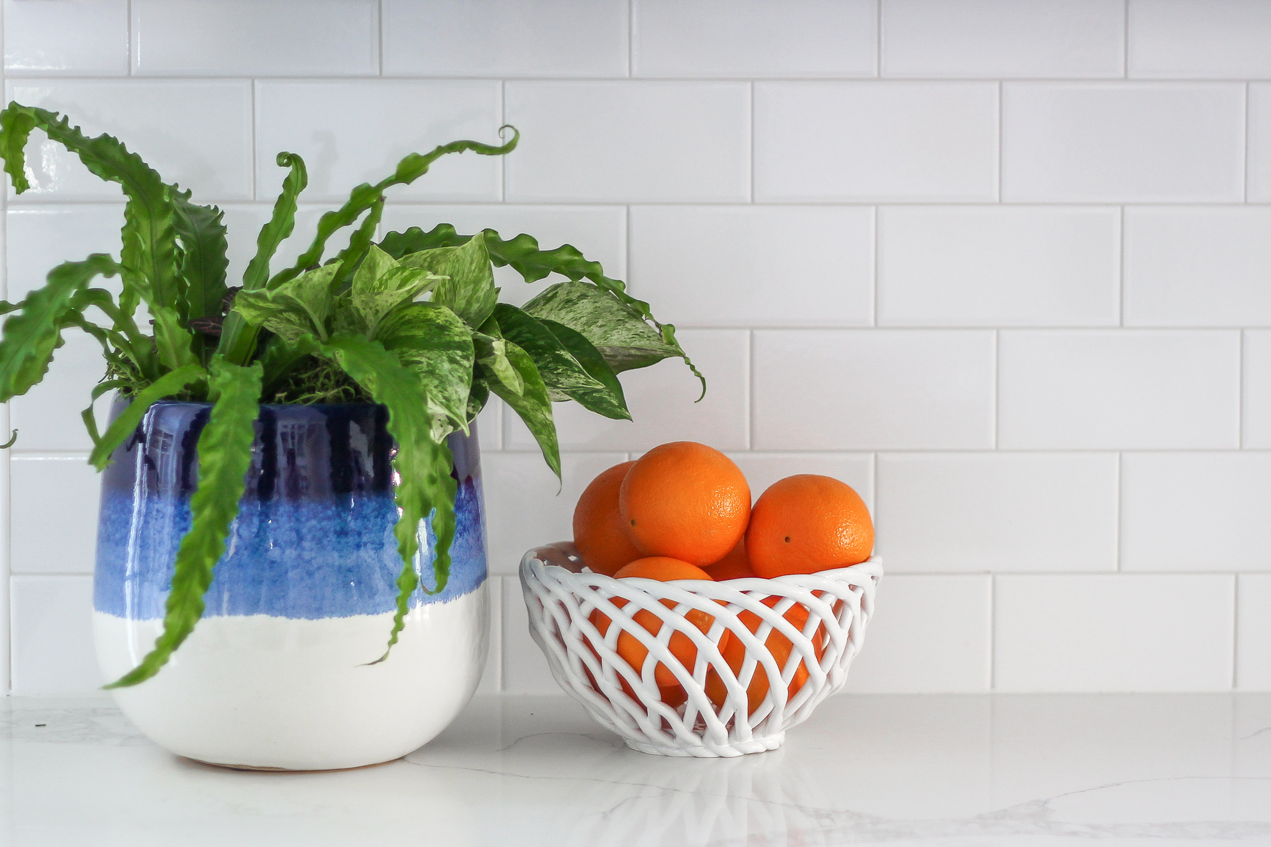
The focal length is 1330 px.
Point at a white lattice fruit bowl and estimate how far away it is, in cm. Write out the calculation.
Pixel: (720, 601)
Opposite edges: (534, 639), (852, 657)
Apparent size = sqrt((852 - 534)^2 + (657 - 639)^2) = 319 px
Real size: about 19.7 cm
Distance = focal length * real size / apparent size = 1330 * 19.7 / 319 = 82.1 cm
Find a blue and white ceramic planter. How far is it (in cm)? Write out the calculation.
Pixel: (288, 597)
Opposite edges: (102, 502), (475, 685)
Apparent size = sqrt((475 - 102)^2 + (685 - 502)^2) = 415 px
Real size: about 24.2 cm
Distance = focal length * real size / apparent size = 1330 * 24.2 / 415 = 77.6 cm
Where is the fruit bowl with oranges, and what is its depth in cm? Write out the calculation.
Pixel: (703, 602)
Opposite edges: (530, 627), (881, 574)
Apparent size = sqrt((881 - 530)^2 + (627 - 574)^2) = 355 px
Real size: about 22.4 cm
Distance = focal length * real size / apparent size = 1330 * 22.4 / 355 = 83.9 cm
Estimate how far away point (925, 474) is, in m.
1.03
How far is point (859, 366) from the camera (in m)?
1.03
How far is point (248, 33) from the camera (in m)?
1.00
